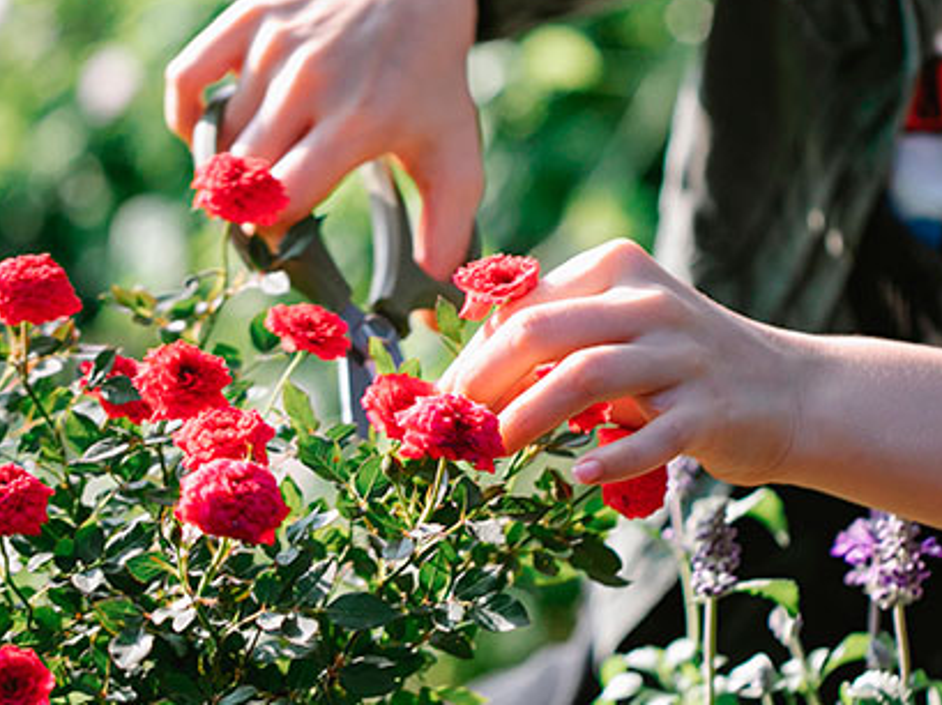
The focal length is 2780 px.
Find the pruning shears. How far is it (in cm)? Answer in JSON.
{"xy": [330, 282], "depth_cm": 98.0}
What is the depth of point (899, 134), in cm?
117.1
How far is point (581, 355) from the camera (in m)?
0.817
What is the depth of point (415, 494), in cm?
84.3
